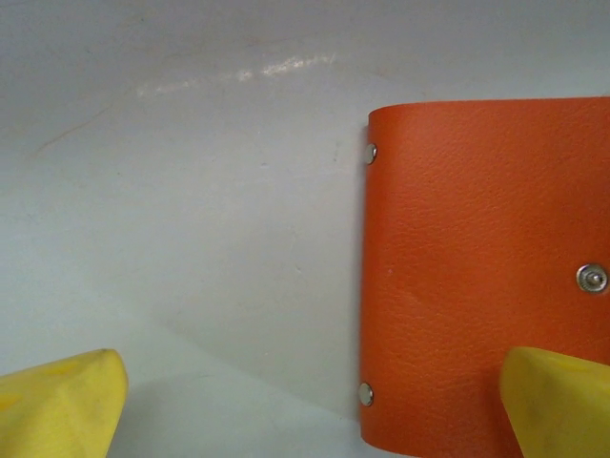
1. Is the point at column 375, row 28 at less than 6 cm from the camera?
No
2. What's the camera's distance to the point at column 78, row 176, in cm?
12 cm
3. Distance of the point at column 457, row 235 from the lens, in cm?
11 cm
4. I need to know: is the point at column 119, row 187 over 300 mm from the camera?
No
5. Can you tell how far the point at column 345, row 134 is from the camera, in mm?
129 mm
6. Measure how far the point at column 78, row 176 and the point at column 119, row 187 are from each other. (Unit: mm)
13 mm
